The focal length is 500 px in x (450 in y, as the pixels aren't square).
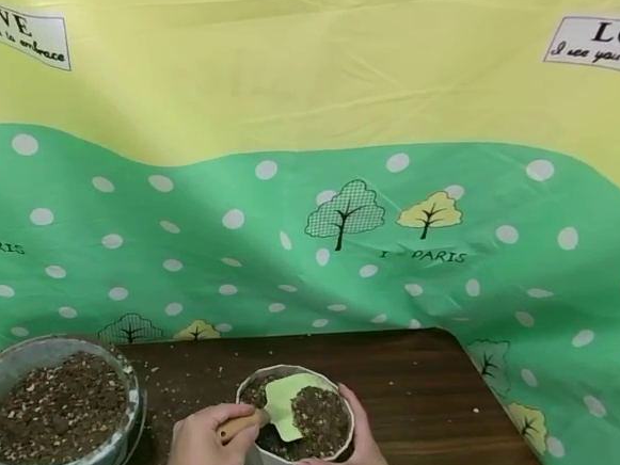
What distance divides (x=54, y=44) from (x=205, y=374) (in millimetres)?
556

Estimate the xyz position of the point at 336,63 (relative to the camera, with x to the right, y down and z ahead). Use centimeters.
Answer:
(2.4, -18.5, 51.9)

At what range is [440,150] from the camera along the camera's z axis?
2.072 ft

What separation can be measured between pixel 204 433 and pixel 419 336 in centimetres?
52.5

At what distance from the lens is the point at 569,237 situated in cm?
61.7

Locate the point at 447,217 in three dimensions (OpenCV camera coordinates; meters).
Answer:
(0.170, -0.021, 0.706)

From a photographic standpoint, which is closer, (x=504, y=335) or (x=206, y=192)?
(x=206, y=192)

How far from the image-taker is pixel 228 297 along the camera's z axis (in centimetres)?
72.5

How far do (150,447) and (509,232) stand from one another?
1.833 ft

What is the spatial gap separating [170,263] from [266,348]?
0.833 ft

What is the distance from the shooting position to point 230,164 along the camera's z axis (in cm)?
55.6

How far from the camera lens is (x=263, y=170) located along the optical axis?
1.900ft

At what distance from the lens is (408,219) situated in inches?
27.53

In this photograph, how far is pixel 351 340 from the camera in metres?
0.871

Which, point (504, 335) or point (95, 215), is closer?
point (95, 215)

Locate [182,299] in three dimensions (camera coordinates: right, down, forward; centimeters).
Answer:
(-18.6, 11.0, 71.2)

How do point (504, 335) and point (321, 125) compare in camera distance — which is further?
point (504, 335)

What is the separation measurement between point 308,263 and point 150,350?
1.035ft

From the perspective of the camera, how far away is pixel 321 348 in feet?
2.745

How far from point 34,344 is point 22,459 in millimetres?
143

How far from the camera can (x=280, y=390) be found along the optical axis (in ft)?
1.912
